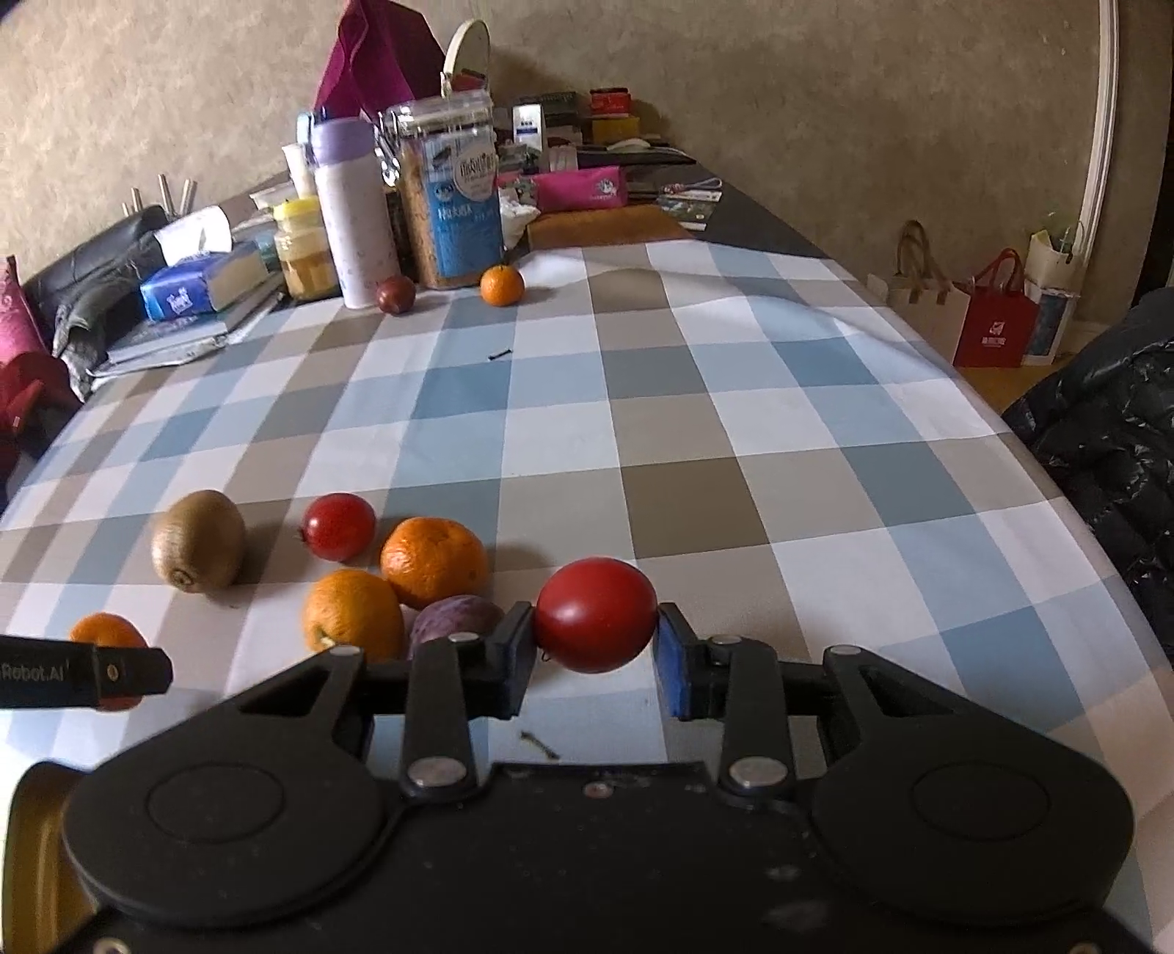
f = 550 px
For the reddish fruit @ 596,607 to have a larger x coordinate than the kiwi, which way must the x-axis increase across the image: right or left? right
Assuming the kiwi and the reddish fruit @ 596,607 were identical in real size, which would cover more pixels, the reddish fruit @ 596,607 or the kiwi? the reddish fruit
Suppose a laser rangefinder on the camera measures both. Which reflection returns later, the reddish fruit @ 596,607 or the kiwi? the kiwi
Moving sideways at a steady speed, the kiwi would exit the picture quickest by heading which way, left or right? left
